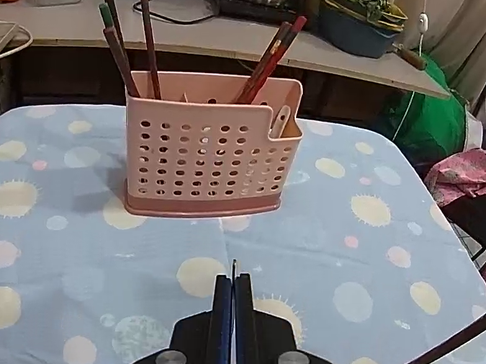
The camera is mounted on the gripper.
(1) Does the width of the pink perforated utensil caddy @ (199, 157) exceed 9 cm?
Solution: Yep
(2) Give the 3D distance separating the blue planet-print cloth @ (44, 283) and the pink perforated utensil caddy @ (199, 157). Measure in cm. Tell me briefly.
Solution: Around 19.8 cm, point to point.
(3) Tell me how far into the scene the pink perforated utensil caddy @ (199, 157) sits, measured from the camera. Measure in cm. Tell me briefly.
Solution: Approximately 37.8 cm.
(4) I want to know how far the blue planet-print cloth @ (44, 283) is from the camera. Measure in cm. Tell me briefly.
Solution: It's 32.4 cm away.
